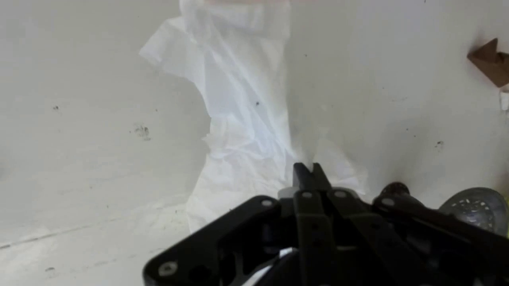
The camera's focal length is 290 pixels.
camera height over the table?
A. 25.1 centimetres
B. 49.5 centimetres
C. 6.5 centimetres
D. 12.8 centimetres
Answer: A.
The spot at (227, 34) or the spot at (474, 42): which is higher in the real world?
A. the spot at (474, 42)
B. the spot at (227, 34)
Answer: B.
